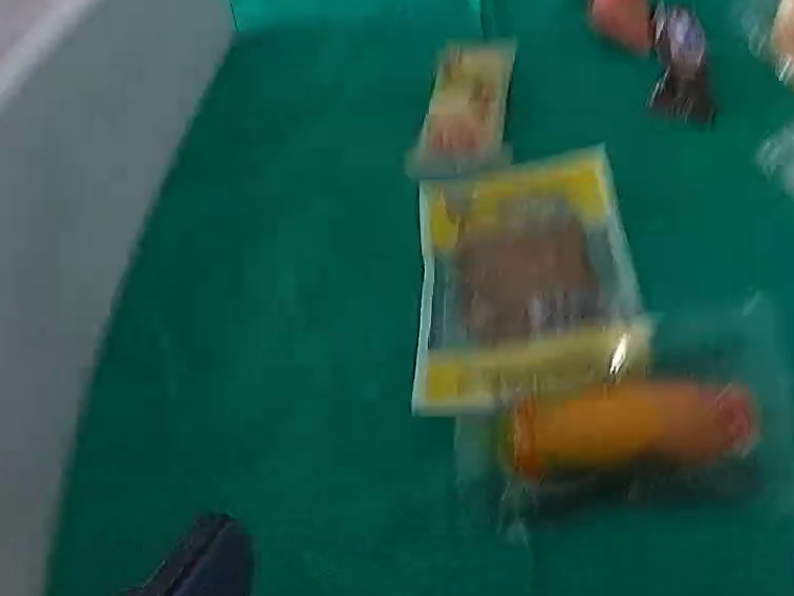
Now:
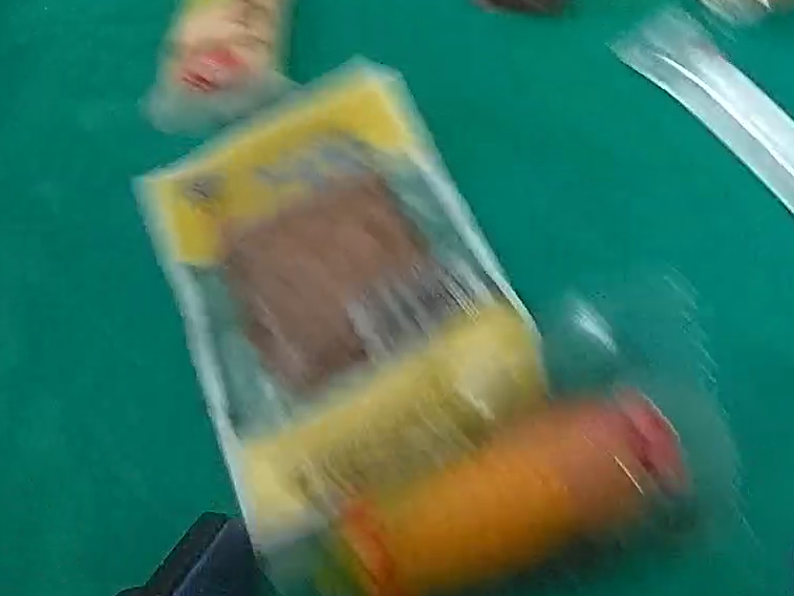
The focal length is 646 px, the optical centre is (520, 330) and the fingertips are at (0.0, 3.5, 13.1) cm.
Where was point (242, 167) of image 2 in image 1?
[483, 200]
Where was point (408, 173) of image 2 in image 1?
[593, 221]
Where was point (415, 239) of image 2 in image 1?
[588, 270]
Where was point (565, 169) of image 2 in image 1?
[701, 231]
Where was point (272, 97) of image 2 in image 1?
[499, 162]
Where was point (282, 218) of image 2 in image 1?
[505, 237]
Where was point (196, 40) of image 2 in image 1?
[444, 117]
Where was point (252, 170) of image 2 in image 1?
[489, 204]
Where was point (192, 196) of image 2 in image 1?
[445, 207]
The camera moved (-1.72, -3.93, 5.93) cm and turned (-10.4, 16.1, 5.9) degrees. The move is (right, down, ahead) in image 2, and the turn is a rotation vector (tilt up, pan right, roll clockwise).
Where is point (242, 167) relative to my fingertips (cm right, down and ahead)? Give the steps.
Match in image 1: (483, 200)
Lens distortion: too large to triangulate
Estimated depth ~ 14.6 cm
Right of the camera ~ -6.9 cm
Down from the camera ~ -4.1 cm
From the fingertips = (right, down, depth) - fingertips = (-6.9, -4.1, 14.6) - (0.0, 3.5, 13.1) = (-6.9, -7.6, 1.5) cm
Would closing now pinch that exact spot? no
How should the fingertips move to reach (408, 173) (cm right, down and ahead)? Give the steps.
Match in image 1: (593, 221)
Lens distortion: small
Without the rotation = (593, 221) rotated by (10.4, -16.1, -5.9) degrees = (390, 95)
Parallax in y = 95 - 173 = -78 px
Pixels from centre = 95 - 330 = -235 px
Depth = (focal length * move down - pixels from centre * move ahead) / parallax = (646 * (-3.93) - (-235) * 5.93) / (-78) = (-2538.78 - (-1393.55)) / (-78) = -1145.23 / (-78) = 14.7 cm
Right of the camera = (x - centre x) * depth / focal length = (408 - 520) * 14.7 / 646 = -2.5 cm
Down from the camera = (y - centre y) * depth / focal length = (173 - 330) * 14.7 / 646 = -3.6 cm
From the fingertips = (right, down, depth) - fingertips = (-2.5, -3.6, 14.7) - (0.0, 3.5, 13.1) = (-2.5, -7.1, 1.6) cm
Would closing now pinch that exact spot? no
